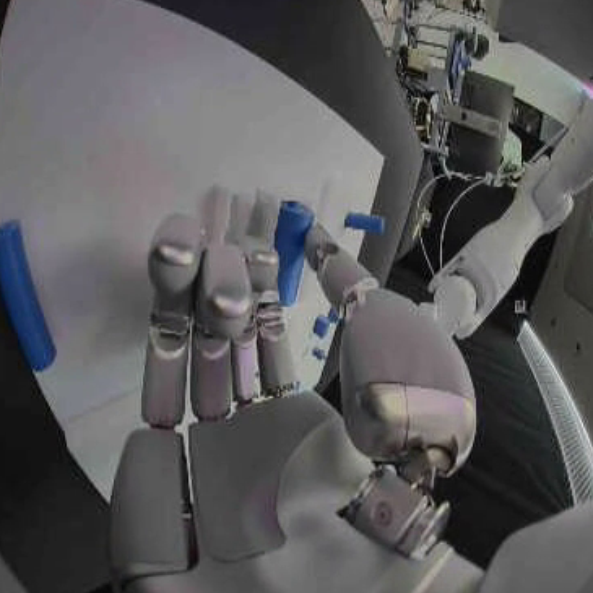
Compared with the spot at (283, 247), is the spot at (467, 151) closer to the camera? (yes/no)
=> no
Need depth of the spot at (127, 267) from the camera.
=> 9.5 centimetres
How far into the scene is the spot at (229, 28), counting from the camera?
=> 8.0 centimetres
